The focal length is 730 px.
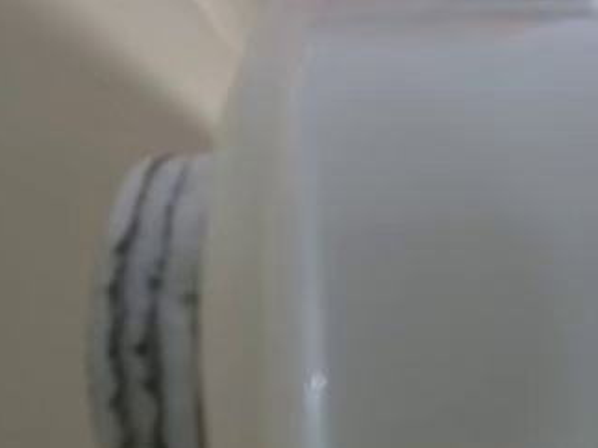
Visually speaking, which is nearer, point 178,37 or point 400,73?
point 400,73

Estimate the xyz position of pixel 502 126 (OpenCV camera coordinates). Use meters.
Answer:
(0.018, -0.008, 0.063)

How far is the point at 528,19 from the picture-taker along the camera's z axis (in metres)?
0.07

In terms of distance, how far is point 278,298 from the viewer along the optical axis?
60 millimetres

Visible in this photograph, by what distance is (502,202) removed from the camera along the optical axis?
2.36 inches

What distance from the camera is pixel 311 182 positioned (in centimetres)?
6.2

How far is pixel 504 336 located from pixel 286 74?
0.03 meters

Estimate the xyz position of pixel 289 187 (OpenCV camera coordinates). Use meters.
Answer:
(-0.001, -0.003, 0.062)

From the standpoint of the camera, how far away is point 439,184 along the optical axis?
2.39 inches

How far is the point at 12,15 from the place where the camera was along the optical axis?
173 millimetres

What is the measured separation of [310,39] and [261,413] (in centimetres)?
3.6

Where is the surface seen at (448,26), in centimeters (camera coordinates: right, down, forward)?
(1.4, -1.9, 7.1)

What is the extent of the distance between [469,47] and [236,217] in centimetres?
2.7

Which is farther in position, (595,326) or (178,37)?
(178,37)

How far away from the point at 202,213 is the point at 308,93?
0.047 feet

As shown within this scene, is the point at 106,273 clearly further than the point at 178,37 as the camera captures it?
No

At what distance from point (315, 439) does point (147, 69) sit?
16.3 centimetres

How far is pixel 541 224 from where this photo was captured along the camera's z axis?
0.06m

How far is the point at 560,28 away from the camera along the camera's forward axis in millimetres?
70

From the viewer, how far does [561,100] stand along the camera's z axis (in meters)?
0.06
